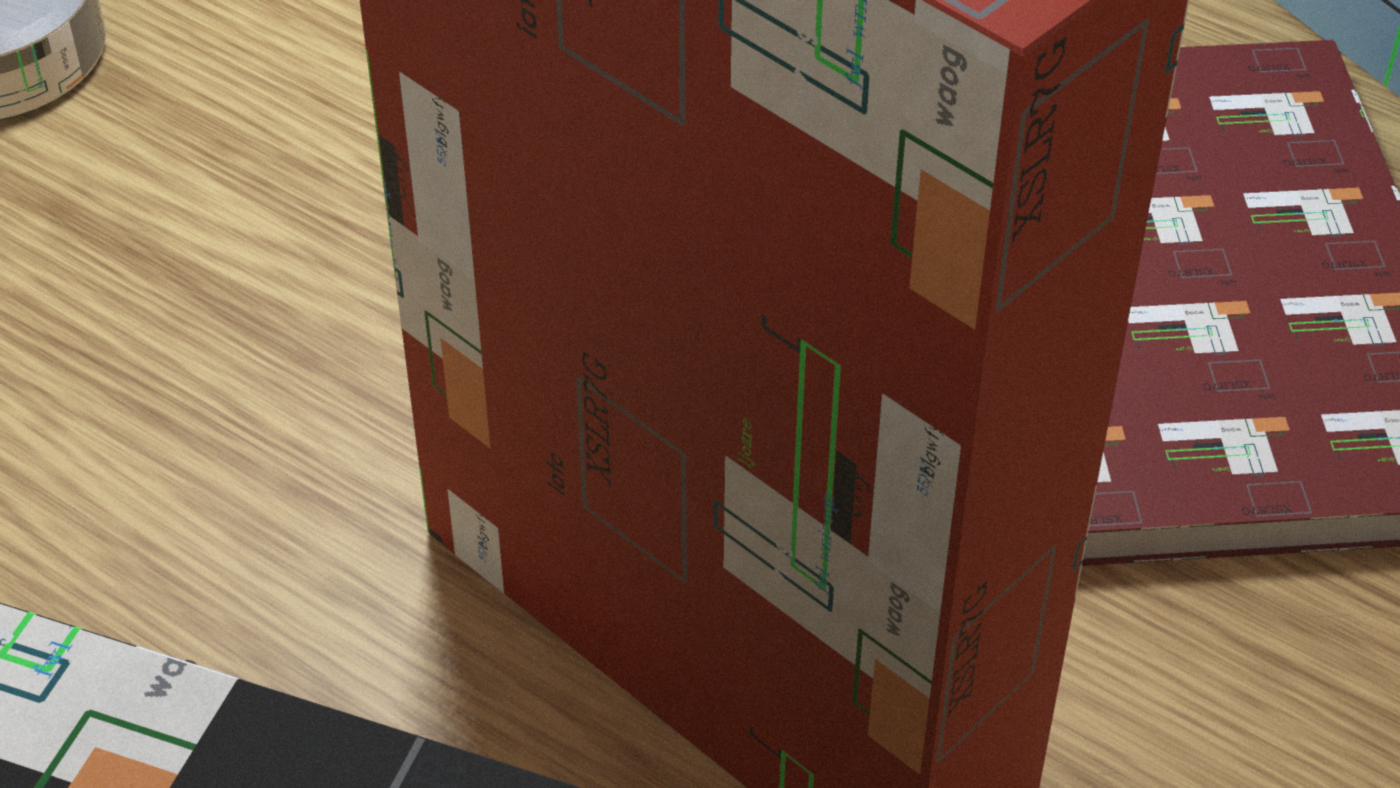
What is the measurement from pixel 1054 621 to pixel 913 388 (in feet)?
0.379

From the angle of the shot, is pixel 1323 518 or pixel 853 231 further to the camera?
pixel 1323 518

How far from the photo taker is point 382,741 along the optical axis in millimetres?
411

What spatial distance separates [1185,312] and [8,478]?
0.368 meters

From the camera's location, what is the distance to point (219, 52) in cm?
85.8

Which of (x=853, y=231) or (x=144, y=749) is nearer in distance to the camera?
(x=144, y=749)

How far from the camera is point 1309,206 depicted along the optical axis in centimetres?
77.9

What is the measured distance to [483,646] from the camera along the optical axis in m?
0.674

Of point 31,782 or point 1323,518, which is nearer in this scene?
point 31,782

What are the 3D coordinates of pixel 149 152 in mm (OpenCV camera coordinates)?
(-191, -84, 820)

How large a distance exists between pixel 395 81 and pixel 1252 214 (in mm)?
330

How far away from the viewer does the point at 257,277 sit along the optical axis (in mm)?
778

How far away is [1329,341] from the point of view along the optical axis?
736 millimetres

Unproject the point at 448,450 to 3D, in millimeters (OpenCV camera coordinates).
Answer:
(-70, 16, 660)

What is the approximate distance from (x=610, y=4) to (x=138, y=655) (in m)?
0.164

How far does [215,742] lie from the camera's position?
41.1 centimetres

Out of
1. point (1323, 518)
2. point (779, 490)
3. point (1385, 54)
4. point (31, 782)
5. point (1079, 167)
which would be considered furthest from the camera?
point (1385, 54)

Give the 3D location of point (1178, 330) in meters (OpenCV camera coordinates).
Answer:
(0.150, -0.020, 0.739)

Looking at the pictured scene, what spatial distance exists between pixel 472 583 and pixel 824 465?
0.641 ft

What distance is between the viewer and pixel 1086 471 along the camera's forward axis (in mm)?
536

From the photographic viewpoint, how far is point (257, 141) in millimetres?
825

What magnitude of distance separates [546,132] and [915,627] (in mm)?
139

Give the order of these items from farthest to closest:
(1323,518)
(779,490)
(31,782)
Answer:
1. (1323,518)
2. (779,490)
3. (31,782)
